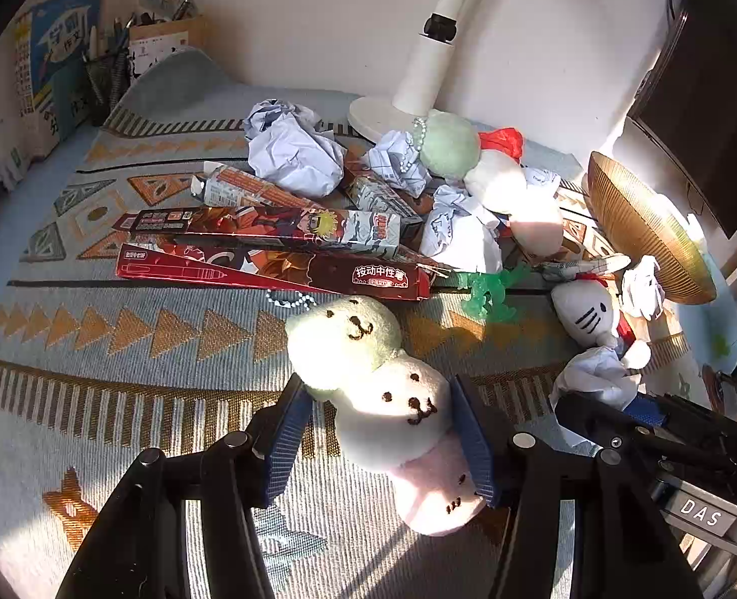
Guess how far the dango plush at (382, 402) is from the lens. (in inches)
4.0 in
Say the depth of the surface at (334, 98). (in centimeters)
32.5 cm
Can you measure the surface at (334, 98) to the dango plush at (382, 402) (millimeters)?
365 mm
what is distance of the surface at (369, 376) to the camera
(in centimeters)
10.9 cm
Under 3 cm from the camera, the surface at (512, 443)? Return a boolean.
False
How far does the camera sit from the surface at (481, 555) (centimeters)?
9.6 cm
